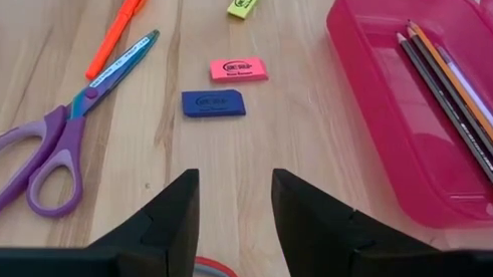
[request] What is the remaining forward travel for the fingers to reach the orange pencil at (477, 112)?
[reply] About 15.4 centimeters.
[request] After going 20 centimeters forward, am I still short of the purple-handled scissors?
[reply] Nope.
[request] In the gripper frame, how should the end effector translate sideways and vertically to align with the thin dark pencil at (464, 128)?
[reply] 19.4 centimeters to the right; 3.6 centimeters down.
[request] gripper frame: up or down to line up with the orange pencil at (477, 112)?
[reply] Down.
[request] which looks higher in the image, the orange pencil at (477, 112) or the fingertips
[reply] The orange pencil at (477, 112).
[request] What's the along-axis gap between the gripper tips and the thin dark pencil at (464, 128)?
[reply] About 14.2 centimeters.
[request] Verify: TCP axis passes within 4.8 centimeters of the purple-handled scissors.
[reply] Nope.
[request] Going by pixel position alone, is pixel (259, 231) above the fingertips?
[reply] Nope.
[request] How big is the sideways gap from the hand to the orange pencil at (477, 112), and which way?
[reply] 21.1 centimeters to the right.
